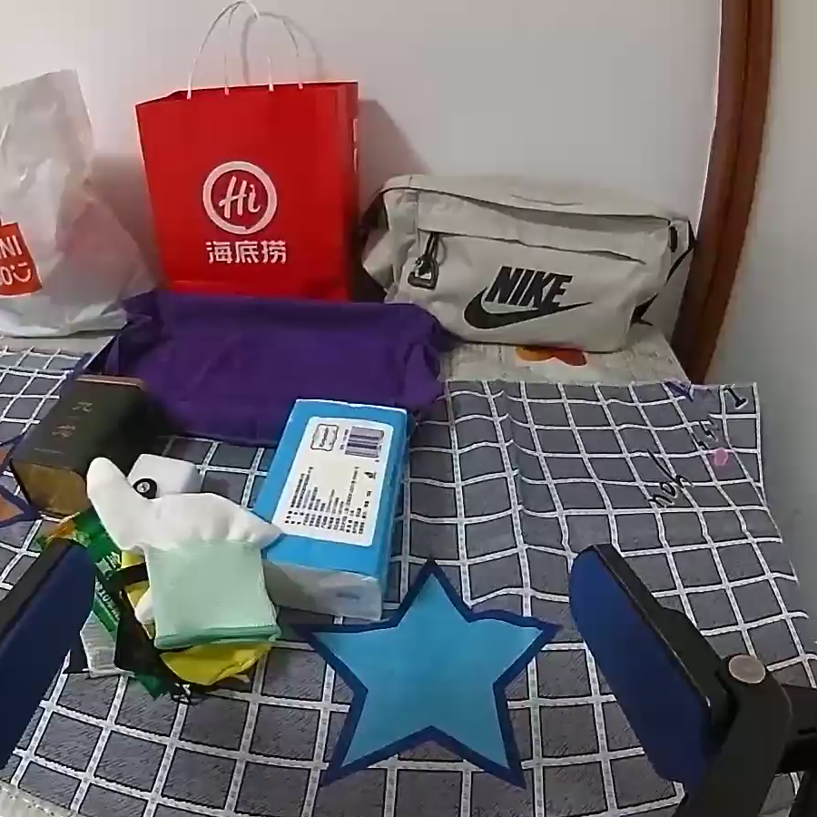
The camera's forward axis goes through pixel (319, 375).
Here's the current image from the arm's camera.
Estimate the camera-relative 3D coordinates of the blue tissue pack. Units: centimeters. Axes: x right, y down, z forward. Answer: [0.0, 6.5, 37.5]
